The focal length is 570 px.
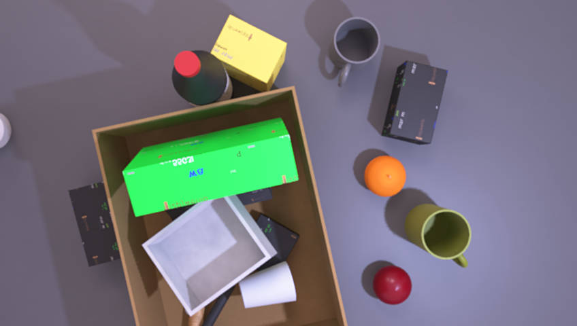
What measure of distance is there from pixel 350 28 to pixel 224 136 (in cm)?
31.6

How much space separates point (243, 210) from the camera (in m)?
0.848

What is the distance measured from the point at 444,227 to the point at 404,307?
158 millimetres

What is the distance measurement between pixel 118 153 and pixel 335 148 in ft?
1.207

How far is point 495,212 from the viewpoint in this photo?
1010 millimetres

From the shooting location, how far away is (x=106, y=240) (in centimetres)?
91.6

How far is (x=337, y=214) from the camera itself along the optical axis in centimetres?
100.1

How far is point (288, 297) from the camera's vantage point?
91.4 cm

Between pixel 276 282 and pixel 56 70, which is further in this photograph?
pixel 56 70

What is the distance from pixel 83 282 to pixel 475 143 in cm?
73.3

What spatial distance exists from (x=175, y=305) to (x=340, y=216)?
328 mm

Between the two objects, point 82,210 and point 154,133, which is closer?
point 82,210

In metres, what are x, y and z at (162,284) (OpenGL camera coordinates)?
(-0.219, -0.212, -0.989)

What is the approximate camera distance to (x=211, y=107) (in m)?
0.830

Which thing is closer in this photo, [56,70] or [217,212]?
[217,212]

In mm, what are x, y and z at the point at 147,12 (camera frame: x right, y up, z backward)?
(-245, 263, -988)

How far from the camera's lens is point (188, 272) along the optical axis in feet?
2.857

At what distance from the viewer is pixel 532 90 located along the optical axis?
101.0cm

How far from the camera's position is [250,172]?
0.753m

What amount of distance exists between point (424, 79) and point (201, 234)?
1.441ft

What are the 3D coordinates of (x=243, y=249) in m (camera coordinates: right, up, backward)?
(-0.068, -0.132, -0.860)
